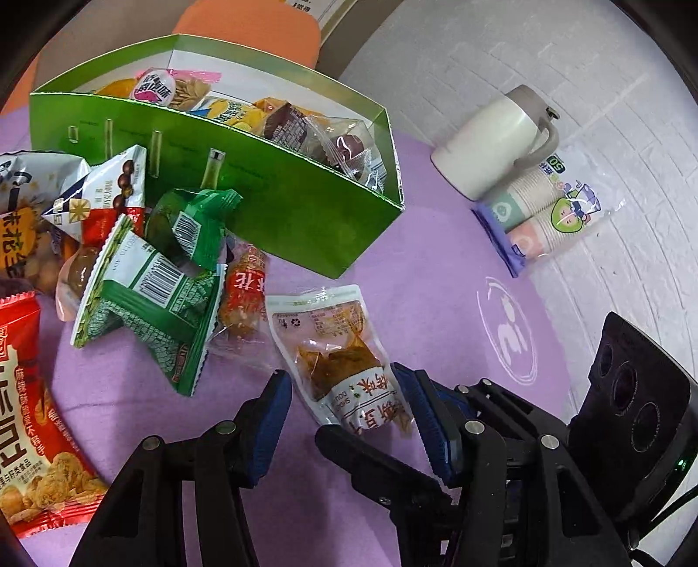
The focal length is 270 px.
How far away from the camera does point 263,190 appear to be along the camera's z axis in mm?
116

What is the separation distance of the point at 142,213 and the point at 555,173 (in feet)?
1.69

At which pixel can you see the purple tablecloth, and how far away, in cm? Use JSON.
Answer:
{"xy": [436, 305], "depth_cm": 22.4}

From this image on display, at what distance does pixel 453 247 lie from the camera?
298 millimetres

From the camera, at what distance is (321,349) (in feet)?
0.45

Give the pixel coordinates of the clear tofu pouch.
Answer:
(345, 371)

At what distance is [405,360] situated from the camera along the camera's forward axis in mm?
176

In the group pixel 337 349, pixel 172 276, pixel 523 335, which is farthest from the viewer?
pixel 523 335

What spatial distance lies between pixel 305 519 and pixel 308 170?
0.525ft

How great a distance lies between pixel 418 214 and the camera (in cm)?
28.7

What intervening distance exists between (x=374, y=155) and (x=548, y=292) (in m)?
0.47

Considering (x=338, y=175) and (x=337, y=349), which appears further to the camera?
(x=337, y=349)

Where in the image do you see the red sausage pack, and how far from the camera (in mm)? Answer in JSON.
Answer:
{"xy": [244, 297], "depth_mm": 109}

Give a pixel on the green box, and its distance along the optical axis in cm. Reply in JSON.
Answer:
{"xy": [297, 205], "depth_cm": 12.4}

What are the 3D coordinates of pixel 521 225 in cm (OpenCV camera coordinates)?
(29.2, -13.9, 37.9)

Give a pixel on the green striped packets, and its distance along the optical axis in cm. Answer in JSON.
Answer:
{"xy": [148, 301], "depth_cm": 7.6}

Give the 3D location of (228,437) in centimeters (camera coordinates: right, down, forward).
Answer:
(-3.7, 4.0, 6.9)

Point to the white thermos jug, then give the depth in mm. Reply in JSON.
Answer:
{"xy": [493, 144], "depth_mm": 350}

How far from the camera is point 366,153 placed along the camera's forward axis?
0.13 metres

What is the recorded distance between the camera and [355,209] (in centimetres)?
12.4

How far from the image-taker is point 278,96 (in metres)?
0.22

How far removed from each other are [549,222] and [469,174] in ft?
0.54

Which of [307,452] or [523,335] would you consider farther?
[523,335]
